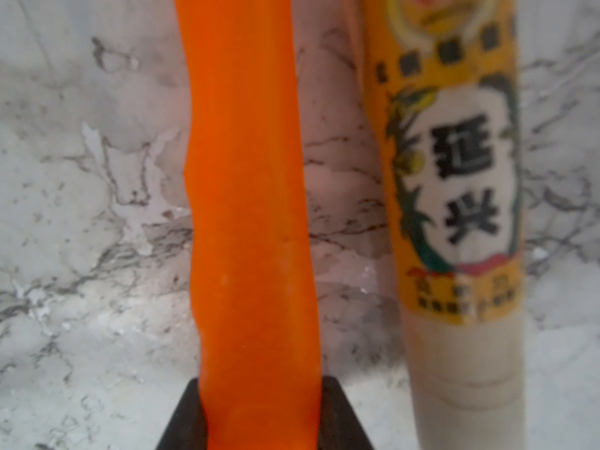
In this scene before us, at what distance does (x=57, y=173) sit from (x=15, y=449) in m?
0.096

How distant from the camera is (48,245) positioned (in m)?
0.077

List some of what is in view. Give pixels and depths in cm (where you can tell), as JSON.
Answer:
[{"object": "orange-handled sickle", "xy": [249, 166]}, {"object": "gold label", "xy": [460, 219], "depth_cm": 5.9}]

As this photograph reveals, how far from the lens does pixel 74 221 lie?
75 millimetres

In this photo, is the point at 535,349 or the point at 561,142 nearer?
the point at 561,142

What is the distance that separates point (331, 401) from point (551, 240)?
0.065 metres

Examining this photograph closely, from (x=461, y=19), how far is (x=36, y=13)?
2.91 inches

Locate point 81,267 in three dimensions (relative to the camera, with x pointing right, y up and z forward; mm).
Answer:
(-56, -10, 80)

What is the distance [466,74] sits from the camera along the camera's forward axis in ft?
0.167

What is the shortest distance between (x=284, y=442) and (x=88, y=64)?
8.7cm

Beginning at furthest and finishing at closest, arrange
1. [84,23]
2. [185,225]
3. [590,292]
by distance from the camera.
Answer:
1. [590,292]
2. [185,225]
3. [84,23]

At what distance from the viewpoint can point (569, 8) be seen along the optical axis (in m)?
0.070

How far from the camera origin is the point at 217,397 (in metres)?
0.076

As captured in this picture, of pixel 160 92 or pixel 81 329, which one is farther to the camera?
pixel 81 329

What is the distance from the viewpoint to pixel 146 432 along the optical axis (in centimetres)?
10.7

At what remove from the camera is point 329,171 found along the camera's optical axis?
0.255ft

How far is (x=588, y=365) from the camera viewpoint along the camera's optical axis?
0.112m

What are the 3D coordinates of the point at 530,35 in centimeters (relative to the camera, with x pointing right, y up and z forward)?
(4.4, 3.5, 7.2)
